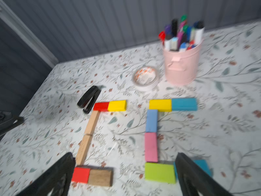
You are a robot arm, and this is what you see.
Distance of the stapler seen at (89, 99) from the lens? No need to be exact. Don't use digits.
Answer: Three hundred ninety-seven millimetres.
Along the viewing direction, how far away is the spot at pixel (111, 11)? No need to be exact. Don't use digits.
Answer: Four hundred fifty-nine millimetres.
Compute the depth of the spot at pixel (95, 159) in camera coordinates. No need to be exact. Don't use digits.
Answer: Three hundred three millimetres.
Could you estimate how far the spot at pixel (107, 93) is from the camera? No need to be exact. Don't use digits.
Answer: Four hundred thirty-three millimetres.
